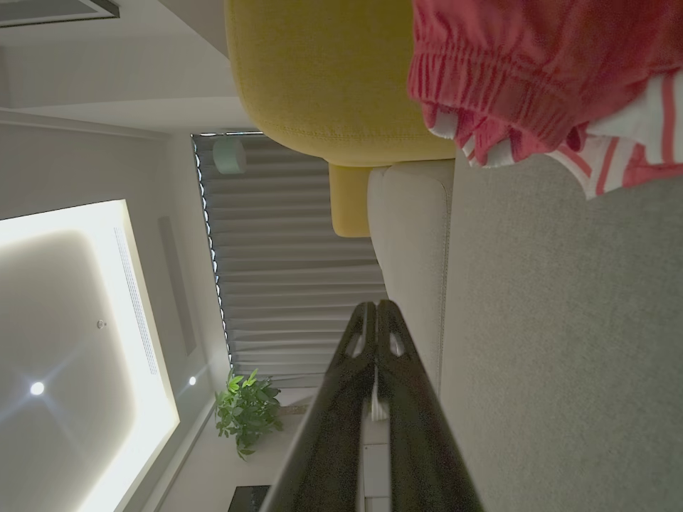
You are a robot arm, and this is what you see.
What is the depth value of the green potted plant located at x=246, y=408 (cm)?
Maybe 352.3 centimeters.
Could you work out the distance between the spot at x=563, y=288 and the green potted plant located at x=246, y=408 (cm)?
I'd say 383.5 centimeters.
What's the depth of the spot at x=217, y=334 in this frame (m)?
The camera is 4.302 meters from the spot at x=217, y=334.
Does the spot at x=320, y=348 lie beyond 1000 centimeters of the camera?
No
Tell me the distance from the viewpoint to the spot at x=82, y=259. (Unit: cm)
Roughly 253.8 centimeters from the viewpoint.
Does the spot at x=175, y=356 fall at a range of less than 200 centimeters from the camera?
No
